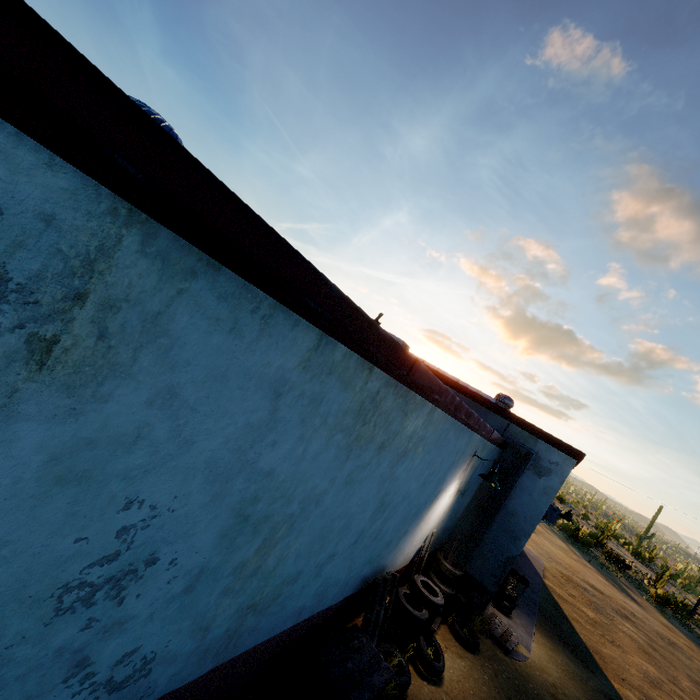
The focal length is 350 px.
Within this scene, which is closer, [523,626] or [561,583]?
[523,626]

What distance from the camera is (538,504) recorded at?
9.06 m

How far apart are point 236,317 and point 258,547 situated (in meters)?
2.11

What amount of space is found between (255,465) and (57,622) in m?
1.20

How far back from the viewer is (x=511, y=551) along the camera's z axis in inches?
355

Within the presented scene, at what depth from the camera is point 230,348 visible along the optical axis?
5.92 ft

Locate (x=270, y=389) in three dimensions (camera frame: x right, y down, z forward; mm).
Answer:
(-487, 245, 2150)

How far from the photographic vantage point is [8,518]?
1406 millimetres

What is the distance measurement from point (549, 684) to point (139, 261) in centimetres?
1196

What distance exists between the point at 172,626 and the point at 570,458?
9594 millimetres

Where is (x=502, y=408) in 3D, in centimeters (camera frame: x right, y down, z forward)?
(441, 169, 1012)

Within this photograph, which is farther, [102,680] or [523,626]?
[523,626]

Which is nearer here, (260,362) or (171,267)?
(171,267)

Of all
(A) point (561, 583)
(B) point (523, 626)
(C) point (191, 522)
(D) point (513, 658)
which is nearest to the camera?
(C) point (191, 522)

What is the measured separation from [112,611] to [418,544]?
21.6 ft

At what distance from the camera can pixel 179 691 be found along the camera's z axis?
300cm

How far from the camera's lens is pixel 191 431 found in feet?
6.12

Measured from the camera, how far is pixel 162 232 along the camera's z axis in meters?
1.34

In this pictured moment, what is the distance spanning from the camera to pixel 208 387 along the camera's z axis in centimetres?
182

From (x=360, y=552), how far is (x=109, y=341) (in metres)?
4.61

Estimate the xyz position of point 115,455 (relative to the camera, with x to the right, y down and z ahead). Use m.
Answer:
(-1.08, 0.49, 1.61)

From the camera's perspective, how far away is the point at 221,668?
133 inches

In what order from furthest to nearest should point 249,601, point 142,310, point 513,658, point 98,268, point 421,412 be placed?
point 513,658 → point 421,412 → point 249,601 → point 142,310 → point 98,268
